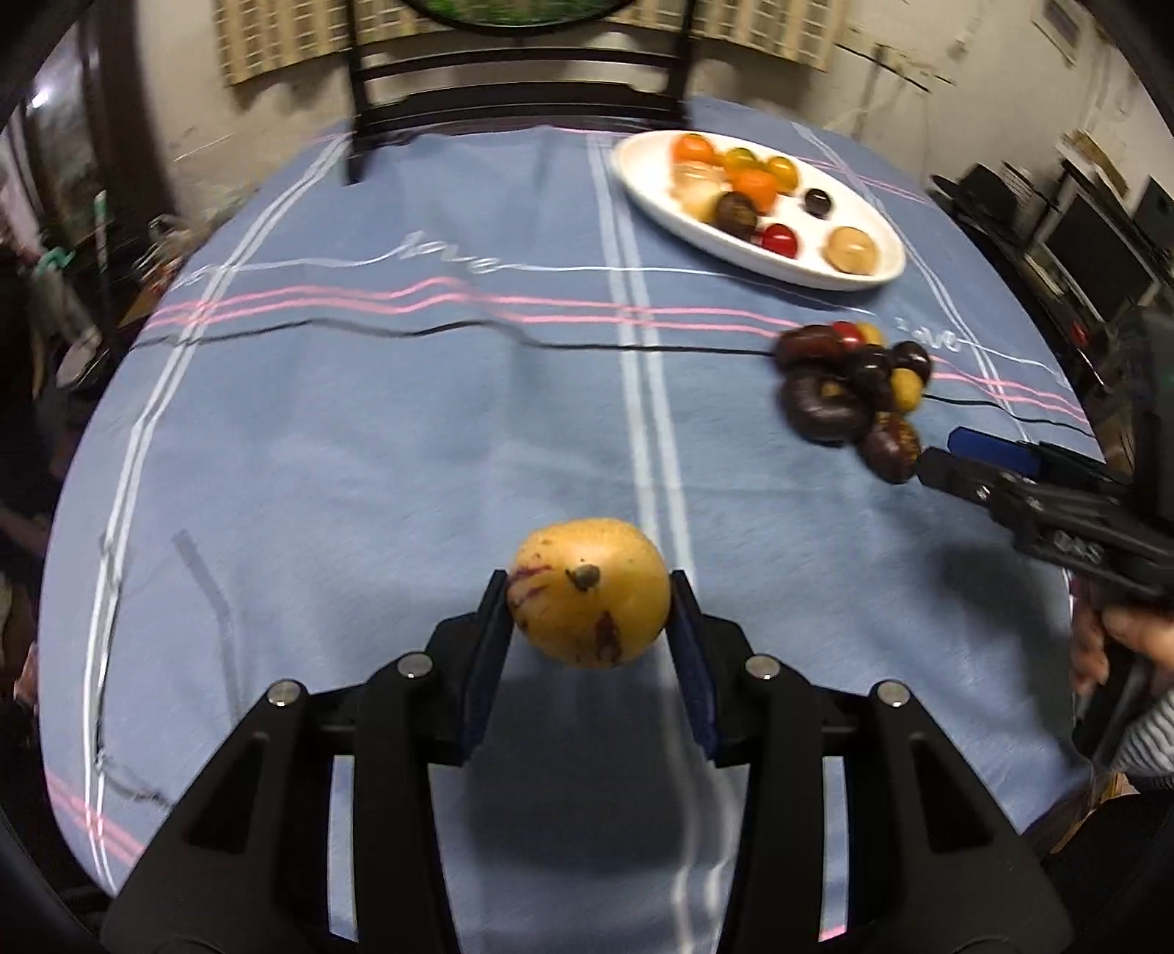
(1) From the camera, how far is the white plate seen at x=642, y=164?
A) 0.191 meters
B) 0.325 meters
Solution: B
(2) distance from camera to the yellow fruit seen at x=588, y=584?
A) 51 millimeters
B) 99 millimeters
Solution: B
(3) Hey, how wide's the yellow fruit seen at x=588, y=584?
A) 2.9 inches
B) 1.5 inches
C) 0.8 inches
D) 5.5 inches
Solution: B
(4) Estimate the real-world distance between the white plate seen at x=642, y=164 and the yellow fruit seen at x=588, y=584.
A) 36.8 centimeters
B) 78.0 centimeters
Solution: A
